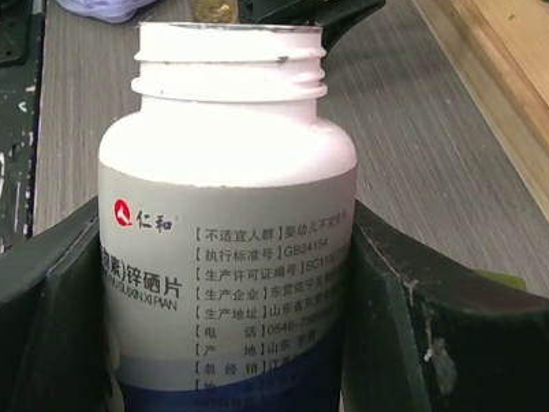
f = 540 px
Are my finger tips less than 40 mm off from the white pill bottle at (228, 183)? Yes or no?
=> No.
